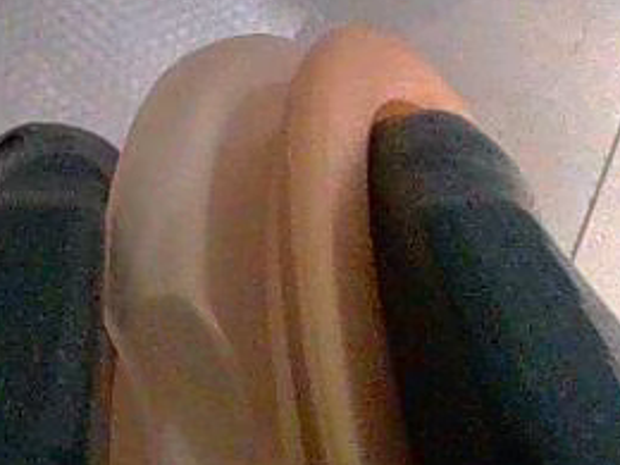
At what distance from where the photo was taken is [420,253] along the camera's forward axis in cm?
7.1

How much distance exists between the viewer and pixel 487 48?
28.08 inches

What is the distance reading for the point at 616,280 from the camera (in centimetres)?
75.2

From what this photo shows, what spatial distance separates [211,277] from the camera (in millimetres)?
70

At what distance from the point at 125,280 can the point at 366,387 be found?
0.018m

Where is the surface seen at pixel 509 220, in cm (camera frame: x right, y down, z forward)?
(1.4, -0.1, 7.1)

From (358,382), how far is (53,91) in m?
0.589

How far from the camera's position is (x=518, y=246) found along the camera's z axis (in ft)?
0.226

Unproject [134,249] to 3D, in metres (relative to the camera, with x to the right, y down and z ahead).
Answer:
(-0.013, 0.001, 0.071)

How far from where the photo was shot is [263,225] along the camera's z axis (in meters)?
0.075

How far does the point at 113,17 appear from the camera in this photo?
24.74 inches

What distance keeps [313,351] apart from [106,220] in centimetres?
1.9

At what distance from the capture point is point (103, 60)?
0.629 m

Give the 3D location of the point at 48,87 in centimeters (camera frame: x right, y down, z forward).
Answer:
(-17.2, -9.4, 62.2)

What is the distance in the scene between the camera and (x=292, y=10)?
2.184 ft
